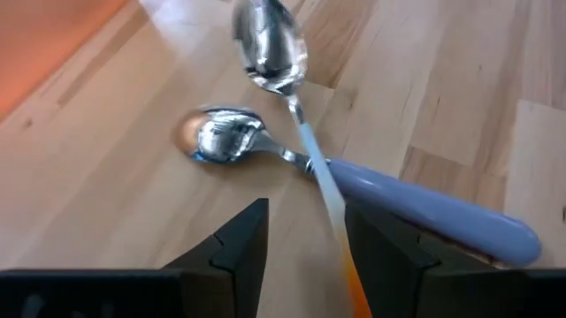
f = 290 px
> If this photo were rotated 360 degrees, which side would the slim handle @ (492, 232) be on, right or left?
right
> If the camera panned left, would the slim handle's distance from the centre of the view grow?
yes
